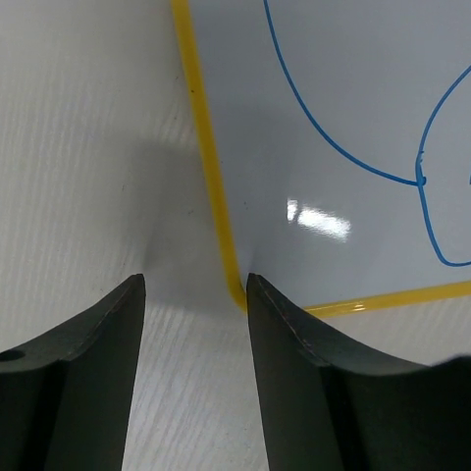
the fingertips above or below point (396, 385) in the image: above
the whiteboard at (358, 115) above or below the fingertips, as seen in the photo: above
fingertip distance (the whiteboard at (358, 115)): 0.09 m
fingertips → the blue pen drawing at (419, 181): 0.09 m
